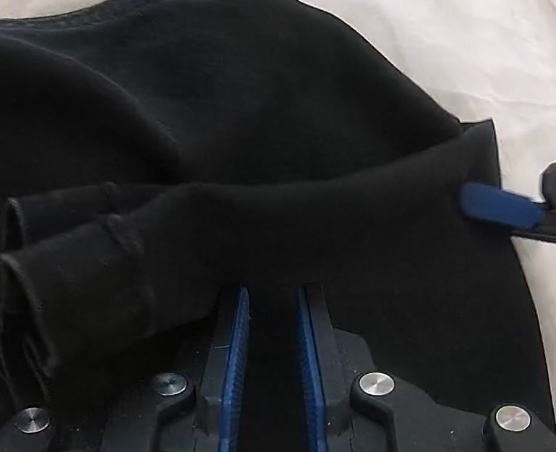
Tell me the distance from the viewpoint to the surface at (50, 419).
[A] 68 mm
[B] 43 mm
A
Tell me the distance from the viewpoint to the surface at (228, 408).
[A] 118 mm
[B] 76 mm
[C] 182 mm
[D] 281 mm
B
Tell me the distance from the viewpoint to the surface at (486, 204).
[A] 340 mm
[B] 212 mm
B
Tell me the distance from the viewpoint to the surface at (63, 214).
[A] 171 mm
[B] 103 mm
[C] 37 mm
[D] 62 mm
B
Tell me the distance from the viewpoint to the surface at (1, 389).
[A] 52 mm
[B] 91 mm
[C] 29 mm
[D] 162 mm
B
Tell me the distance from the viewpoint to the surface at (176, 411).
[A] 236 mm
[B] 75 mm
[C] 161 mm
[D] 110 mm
B
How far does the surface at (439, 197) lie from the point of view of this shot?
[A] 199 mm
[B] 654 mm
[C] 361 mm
A
